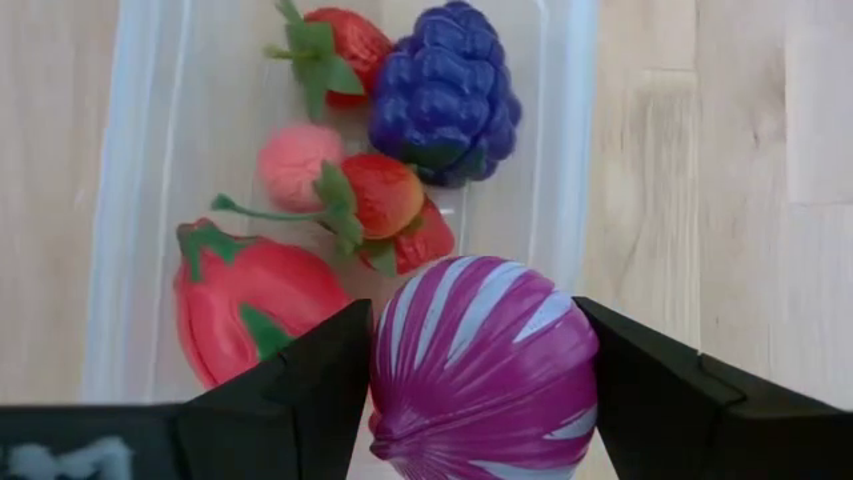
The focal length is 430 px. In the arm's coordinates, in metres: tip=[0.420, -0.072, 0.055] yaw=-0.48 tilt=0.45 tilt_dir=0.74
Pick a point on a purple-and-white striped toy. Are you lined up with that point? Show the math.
Purple-and-white striped toy: pixel (487, 342)
Spot straight below the gripper: (470, 317)
Error right in the image ≈ -0.004 m
Error up in the image ≈ -0.001 m
Image right, in the arm's axes = (cos(yaw), sin(yaw)) = (cos(-0.48), sin(-0.48)) = (0.887, -0.462)
Image up, in the arm's axes = (-sin(yaw), cos(yaw)) = (0.462, 0.887)
Move = error right · image right + error up · image up = -0.004 · (0.887, -0.462) + (-0.001) · (0.462, 0.887) = (-0.004, 0.001) m
Target = tip + move = (0.420, -0.072) + (-0.004, 0.001) = (0.416, -0.071) m
Length of the move = √((-0.004)² + 0.001²) = 0.004 m
Lined up (within 0.02 m)? 0.004 < 0.02, so yes
